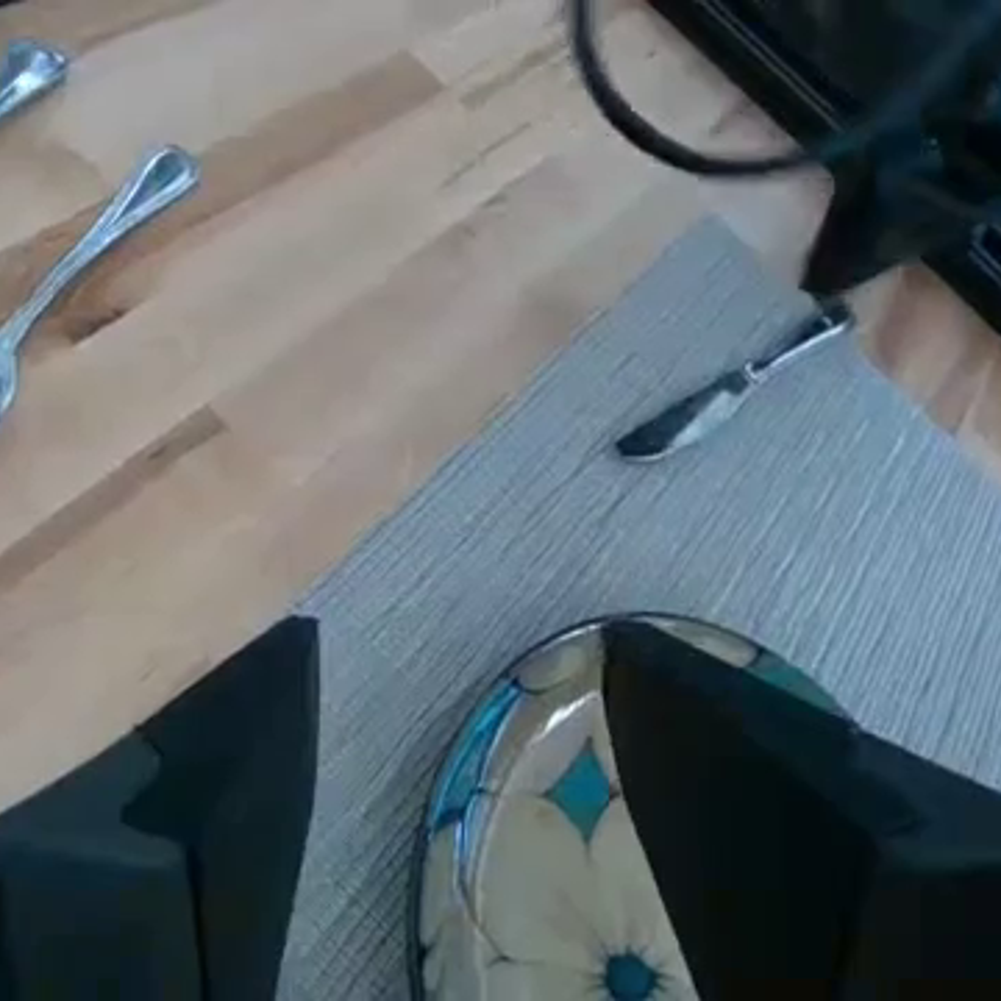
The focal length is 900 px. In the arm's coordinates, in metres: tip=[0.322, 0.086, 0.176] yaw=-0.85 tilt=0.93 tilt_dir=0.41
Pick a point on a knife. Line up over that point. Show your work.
Knife: at (738, 387)
Spot straight below the gripper: (193, 870)
Offset right in the image ≈ 0.241 m
Offset up in the image ≈ 0.232 m
Image right, in the arm's axes = (cos(yaw), sin(yaw)) = (cos(-0.85), sin(-0.85)) = (0.660, -0.751)
Image up, in the arm's axes = (-sin(yaw), cos(yaw)) = (0.751, 0.660)
Move = offset right × image right + offset up × image up = 0.241 × (0.660, -0.751) + 0.232 × (0.751, 0.660) = (0.333, -0.028) m
Target = tip + move = (0.322, 0.086) + (0.333, -0.028) = (0.655, 0.058) m
Length of the move = √(0.333² + (-0.028)²) = 0.334 m
Lined up to begin with (within 0.02 m)? 0.334 ≥ 0.02, so no
